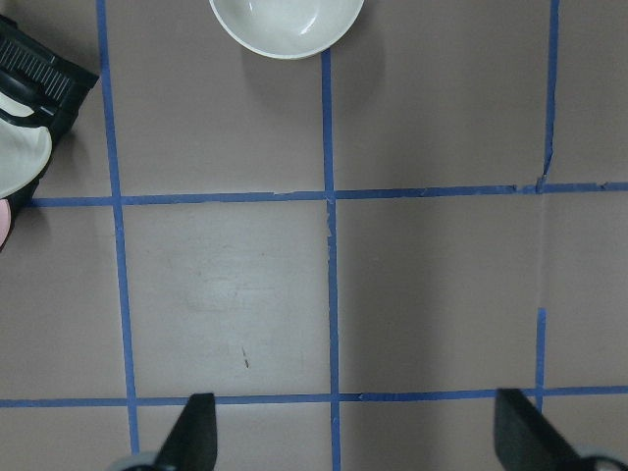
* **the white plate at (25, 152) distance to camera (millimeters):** 468
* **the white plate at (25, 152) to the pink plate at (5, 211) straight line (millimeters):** 66
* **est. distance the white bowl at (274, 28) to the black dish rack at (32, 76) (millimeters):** 255
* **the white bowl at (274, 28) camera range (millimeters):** 476
